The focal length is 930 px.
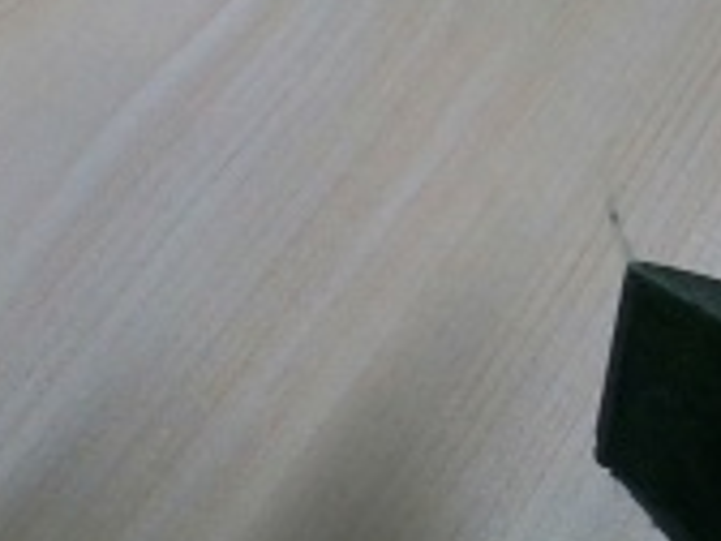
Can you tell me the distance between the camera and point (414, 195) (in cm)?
15.1

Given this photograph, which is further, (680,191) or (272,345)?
(680,191)

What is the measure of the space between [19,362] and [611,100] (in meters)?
0.11

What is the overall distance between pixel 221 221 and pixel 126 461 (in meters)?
0.04

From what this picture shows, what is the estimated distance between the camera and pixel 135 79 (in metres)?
0.15

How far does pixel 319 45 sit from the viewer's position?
0.16 metres

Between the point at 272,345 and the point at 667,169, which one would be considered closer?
the point at 272,345

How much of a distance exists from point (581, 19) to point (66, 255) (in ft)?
0.33

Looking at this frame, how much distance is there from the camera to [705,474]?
90 mm

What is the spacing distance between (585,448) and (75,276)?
0.08 m

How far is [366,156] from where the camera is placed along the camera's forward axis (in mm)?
153

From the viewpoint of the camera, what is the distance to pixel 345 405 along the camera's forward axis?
5.31 inches

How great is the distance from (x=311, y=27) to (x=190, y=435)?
74 mm

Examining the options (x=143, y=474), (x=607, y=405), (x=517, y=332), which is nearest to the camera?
(x=607, y=405)

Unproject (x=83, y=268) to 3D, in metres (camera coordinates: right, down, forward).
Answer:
(-0.041, 0.000, 0.135)

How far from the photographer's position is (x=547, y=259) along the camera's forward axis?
15.1cm

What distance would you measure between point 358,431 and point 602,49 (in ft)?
0.27

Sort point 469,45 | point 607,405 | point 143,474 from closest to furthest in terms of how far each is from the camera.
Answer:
1. point 607,405
2. point 143,474
3. point 469,45

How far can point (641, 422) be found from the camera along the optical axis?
3.83 inches

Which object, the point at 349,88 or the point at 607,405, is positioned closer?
the point at 607,405

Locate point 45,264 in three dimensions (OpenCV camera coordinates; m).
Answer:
(-0.047, -0.001, 0.134)

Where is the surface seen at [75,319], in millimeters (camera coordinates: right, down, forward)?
(-42, 7, 131)

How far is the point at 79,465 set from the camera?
0.12m
